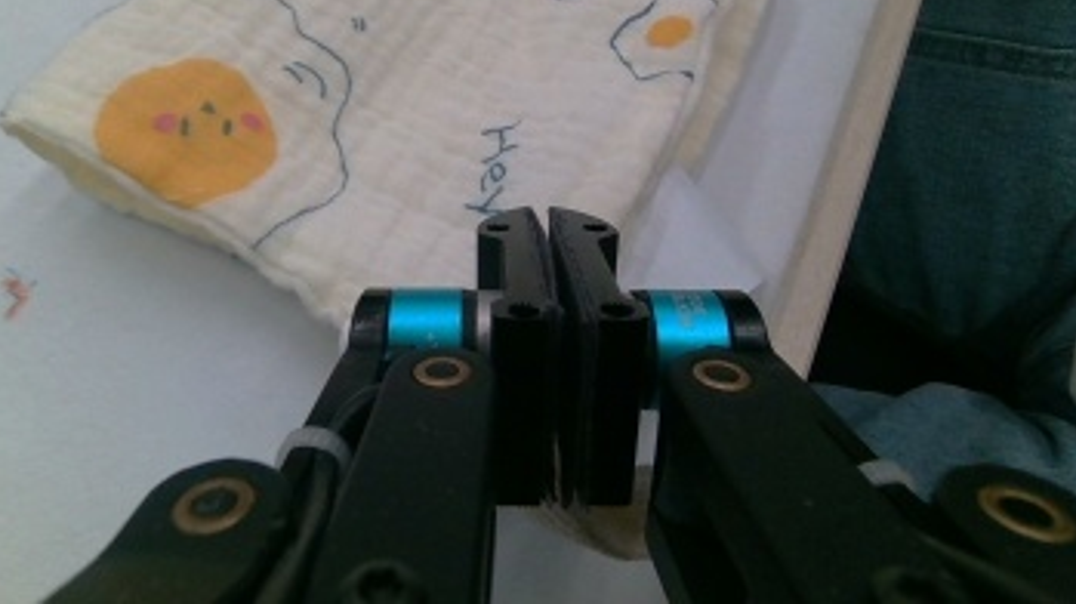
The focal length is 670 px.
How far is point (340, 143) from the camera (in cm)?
15.0
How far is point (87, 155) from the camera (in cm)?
13.6
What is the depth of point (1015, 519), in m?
0.05
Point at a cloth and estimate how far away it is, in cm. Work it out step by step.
Pixel: (405, 60)
Edges: (20, 93), (729, 93)
Size in the image = 729 - 20 = 709 px
Real size: about 15.7 cm
Depth = focal length * real size / size in the image = 670 * 15.7 / 709 = 14.8 cm
